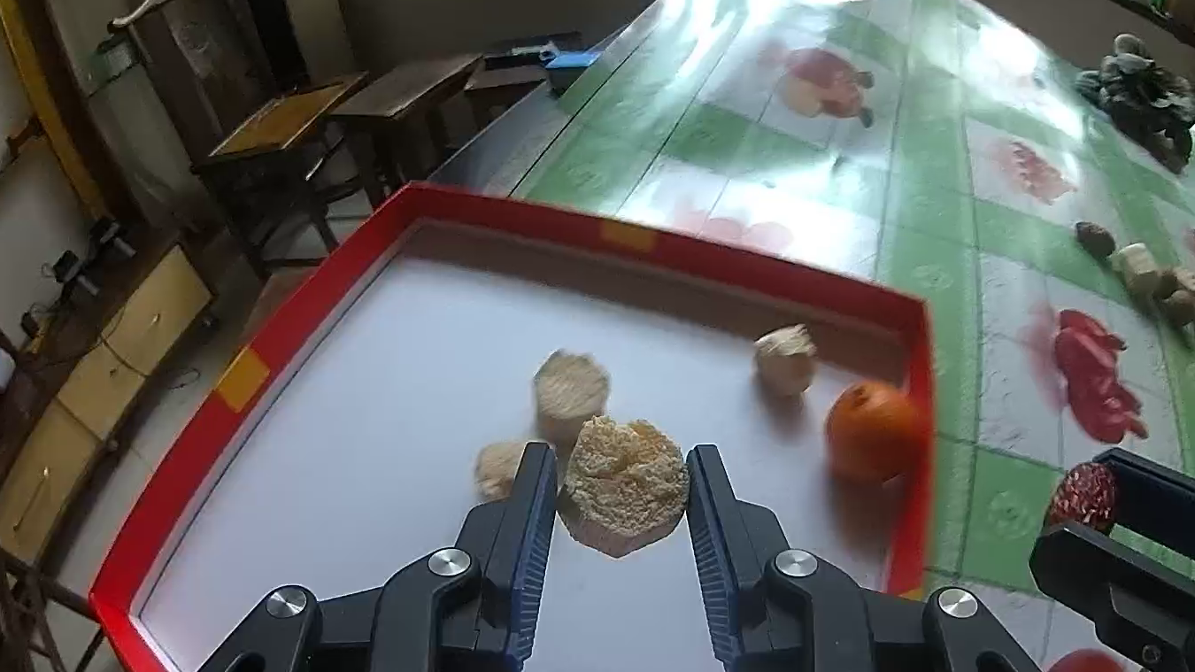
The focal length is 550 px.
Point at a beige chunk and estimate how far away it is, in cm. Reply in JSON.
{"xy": [627, 480], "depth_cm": 11.0}
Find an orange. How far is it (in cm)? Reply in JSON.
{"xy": [878, 432], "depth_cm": 16.0}
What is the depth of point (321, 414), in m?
0.206
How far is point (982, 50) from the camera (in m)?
0.427
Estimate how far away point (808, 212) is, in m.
0.290
